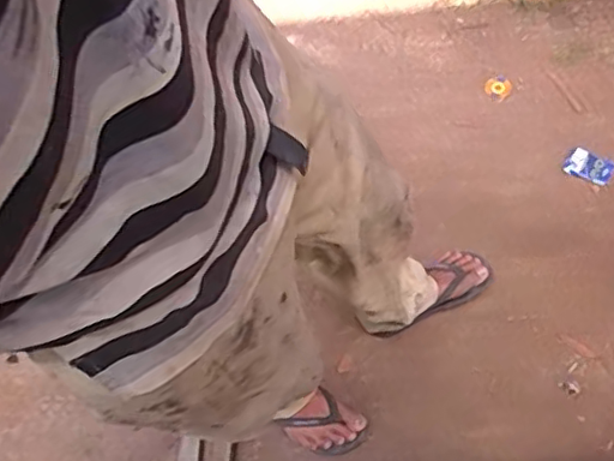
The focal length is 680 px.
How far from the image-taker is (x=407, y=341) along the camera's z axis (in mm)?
1327

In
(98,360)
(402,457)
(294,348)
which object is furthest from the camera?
(402,457)

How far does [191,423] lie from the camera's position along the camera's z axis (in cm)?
65.5

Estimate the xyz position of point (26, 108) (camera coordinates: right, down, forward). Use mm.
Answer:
(-102, -45, 286)

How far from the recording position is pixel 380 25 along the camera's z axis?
1700mm

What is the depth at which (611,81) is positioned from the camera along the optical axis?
5.035 feet

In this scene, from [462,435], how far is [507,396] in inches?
4.57

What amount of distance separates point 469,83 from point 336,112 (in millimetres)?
912

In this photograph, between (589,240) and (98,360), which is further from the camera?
(589,240)

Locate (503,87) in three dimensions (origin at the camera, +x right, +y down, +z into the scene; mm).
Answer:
(456, -333, 1554)

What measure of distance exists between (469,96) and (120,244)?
126.9cm

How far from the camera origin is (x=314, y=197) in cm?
74.6

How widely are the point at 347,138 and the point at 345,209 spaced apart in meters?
0.079

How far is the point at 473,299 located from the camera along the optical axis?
1.330m

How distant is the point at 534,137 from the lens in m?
1.484

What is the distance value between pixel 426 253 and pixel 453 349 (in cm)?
21.1

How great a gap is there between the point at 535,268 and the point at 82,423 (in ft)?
3.089

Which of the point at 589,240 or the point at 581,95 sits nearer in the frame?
the point at 589,240

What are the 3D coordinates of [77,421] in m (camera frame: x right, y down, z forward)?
(-0.430, 0.371, 1.389)

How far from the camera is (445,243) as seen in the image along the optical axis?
1.395 metres

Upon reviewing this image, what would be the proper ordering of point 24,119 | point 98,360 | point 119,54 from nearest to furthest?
point 24,119, point 119,54, point 98,360

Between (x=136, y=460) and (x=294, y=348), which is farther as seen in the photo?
(x=136, y=460)

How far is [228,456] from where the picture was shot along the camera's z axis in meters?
1.269
